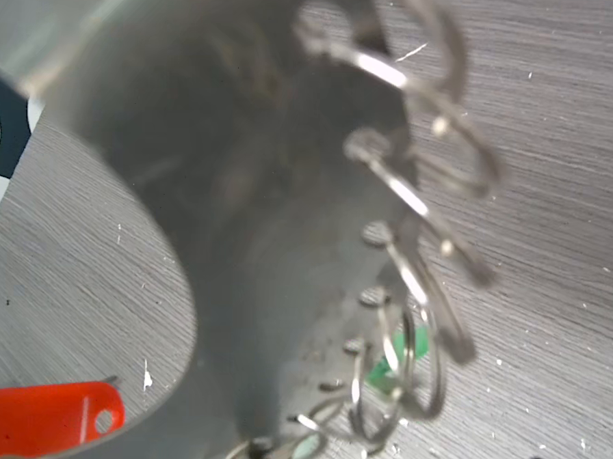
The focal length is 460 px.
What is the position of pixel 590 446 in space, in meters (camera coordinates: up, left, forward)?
(-0.093, -0.129, 0.189)

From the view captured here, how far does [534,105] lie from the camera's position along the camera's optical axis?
238 mm

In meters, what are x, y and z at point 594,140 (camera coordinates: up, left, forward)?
(0.044, -0.151, 0.214)

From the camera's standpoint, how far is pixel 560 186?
0.722 feet

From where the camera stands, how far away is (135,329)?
0.397 m

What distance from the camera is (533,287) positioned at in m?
0.218

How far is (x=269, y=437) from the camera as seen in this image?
0.330 feet

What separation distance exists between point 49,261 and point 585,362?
1.541 feet

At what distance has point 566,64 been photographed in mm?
231

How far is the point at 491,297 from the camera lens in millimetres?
231

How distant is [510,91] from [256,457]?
22.8 cm

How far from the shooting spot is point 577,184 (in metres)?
0.215

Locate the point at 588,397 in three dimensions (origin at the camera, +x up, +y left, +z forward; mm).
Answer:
(-74, -131, 193)

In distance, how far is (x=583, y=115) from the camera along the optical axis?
22.0cm
